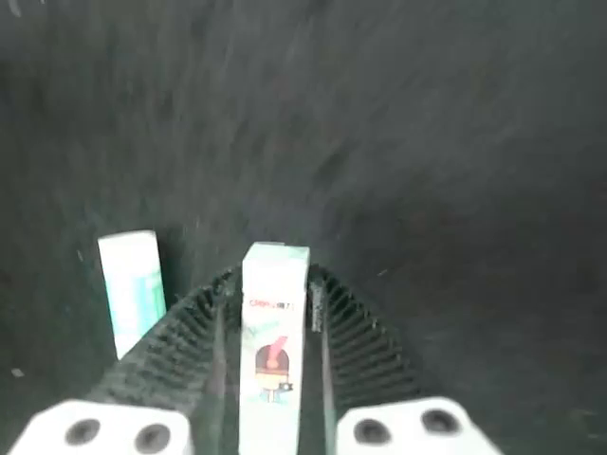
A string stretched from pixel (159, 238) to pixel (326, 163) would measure 0.074 m.
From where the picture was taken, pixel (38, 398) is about 0.189 m away.
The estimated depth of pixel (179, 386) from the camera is 0.088 m.
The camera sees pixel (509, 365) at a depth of 0.167 m.
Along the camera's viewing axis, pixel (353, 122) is 0.161 m out.
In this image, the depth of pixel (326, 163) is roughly 0.165 m.
